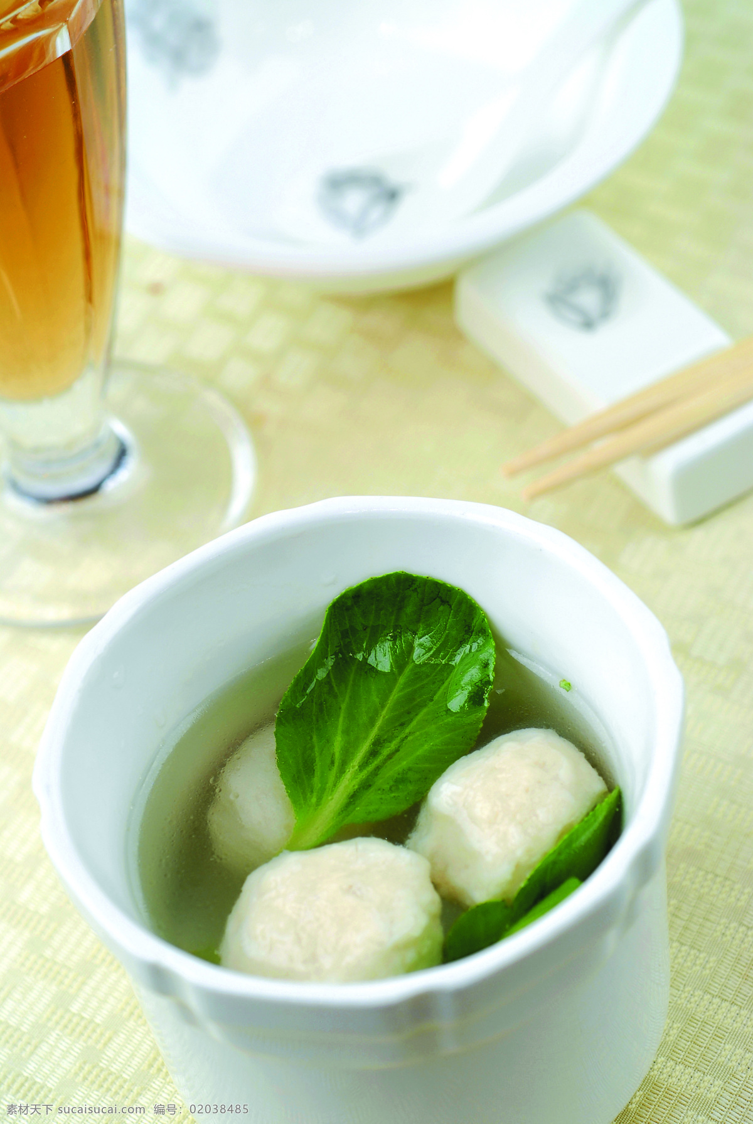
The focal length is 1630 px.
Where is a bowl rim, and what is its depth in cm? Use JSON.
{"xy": [433, 981], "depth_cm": 23.0}
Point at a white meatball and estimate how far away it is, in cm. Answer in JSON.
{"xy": [337, 915], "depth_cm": 26.1}
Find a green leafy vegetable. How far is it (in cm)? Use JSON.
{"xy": [382, 701], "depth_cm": 29.9}
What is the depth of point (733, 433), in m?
0.411
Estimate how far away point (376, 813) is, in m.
0.295
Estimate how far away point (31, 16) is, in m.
0.320
